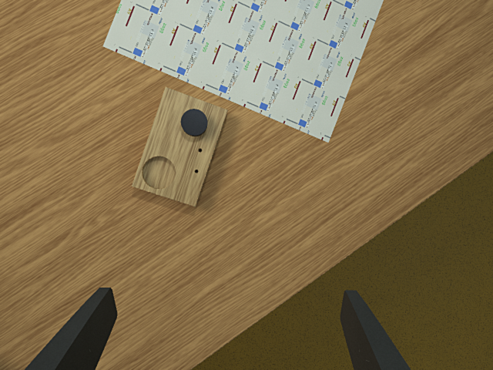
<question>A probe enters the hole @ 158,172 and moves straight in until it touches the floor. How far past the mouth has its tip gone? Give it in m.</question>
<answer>0.008</answer>
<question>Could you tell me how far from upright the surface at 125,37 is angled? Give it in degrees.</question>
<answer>90</answer>
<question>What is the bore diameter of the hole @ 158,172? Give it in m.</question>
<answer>0.038</answer>
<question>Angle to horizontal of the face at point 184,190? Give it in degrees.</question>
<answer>0</answer>
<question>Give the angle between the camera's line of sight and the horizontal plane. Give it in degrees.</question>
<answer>82</answer>
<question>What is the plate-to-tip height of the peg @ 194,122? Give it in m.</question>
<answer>0.012</answer>
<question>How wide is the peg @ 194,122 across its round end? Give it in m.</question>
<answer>0.030</answer>
